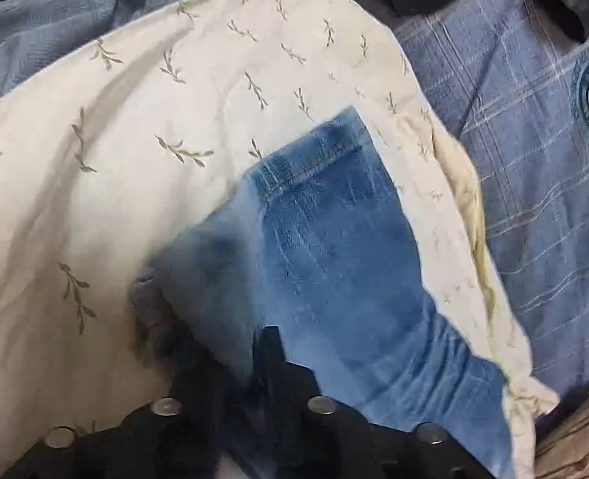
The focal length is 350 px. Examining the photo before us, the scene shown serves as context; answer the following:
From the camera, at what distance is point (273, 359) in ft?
0.303

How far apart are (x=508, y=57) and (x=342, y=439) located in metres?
0.408

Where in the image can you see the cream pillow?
[36, 176]

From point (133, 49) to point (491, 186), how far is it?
1.273ft

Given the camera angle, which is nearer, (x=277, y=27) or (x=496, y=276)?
(x=277, y=27)

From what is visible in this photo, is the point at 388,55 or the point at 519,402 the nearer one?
the point at 388,55

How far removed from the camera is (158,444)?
0.057 metres

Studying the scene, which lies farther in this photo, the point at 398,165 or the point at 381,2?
the point at 381,2

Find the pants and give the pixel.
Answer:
(346,245)

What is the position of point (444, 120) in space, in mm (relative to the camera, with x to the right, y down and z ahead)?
(166, -127, 342)

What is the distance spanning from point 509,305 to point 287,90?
1.392 ft

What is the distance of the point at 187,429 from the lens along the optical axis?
6.7 centimetres

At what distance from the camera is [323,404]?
78 millimetres

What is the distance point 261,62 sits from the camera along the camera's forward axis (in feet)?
0.464

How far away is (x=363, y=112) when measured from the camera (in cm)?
21.4

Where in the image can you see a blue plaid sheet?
[569,176]

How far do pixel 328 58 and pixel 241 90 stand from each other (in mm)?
104

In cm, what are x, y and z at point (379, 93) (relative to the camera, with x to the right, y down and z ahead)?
(6.9, -11.1, 25.2)

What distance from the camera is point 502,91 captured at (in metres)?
0.317

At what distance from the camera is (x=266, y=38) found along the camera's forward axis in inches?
6.00
